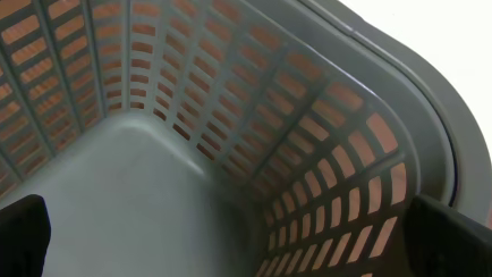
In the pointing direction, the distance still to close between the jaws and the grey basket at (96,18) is 8.2 in.
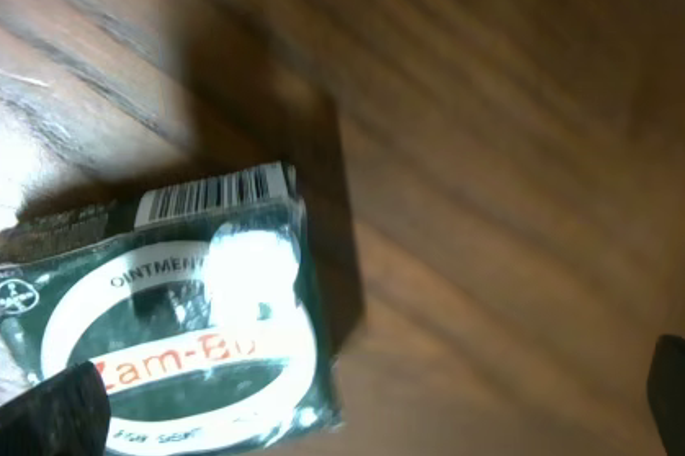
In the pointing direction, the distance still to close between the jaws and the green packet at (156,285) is 0.6 in.
